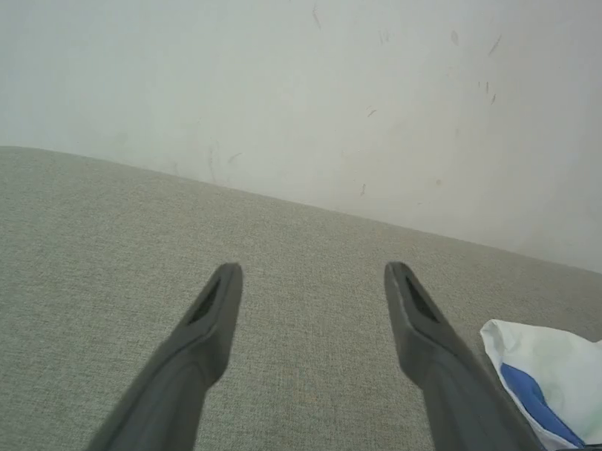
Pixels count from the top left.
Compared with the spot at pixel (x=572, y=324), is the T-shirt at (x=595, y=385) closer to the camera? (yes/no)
yes

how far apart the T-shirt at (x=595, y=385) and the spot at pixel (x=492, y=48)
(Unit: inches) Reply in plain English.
The spot at pixel (x=492, y=48) lies at a distance from the T-shirt at (x=595, y=385) of about 17.6 in.

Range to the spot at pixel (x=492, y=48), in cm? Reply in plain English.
The spot at pixel (x=492, y=48) appears at a camera distance of 49.7 cm.

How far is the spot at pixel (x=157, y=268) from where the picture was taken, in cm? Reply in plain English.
From where the picture was taken, the spot at pixel (x=157, y=268) is about 29.9 cm away.

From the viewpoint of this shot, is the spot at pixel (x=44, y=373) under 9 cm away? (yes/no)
no

